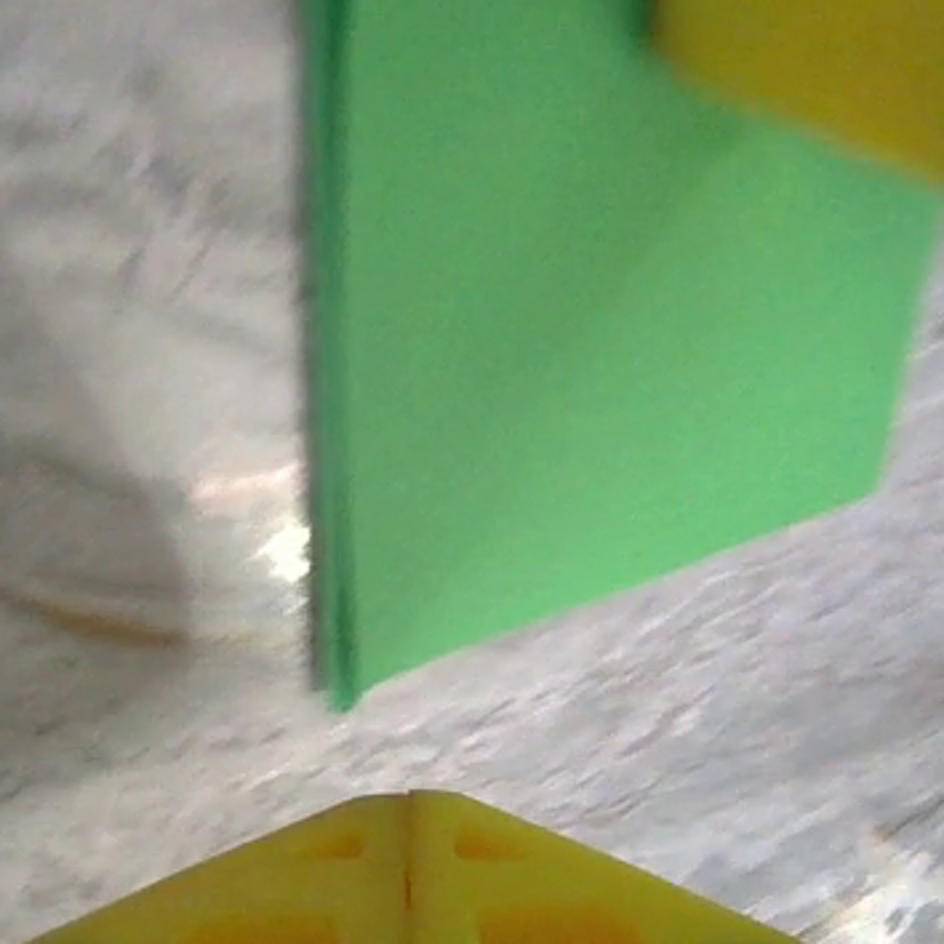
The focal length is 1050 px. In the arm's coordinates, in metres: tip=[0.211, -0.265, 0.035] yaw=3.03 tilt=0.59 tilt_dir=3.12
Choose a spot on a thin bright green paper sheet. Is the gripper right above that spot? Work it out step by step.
Thin bright green paper sheet: pixel (614, 305)
Spot straight below the gripper: (283, 726)
Error right in the image ≈ 0.041 m
Error up in the image ≈ 0.040 m
Image right, in the arm's axes = (cos(yaw), sin(yaw)) = (cos(3.03), sin(3.03)) = (-0.994, 0.111)
Image up, in the arm's axes = (-sin(yaw), cos(yaw)) = (-0.111, -0.994)
Move = error right × image right + error up × image up = 0.041 × (-0.994, 0.111) + 0.040 × (-0.111, -0.994) = (-0.045, -0.035) m
New position = tip + move = (0.211, -0.265) + (-0.045, -0.035) = (0.166, -0.300) m
Distance to move = √((-0.045)² + (-0.035)²) = 0.057 m
Lined up (within 0.02 m)? 0.057 ≥ 0.02, so no
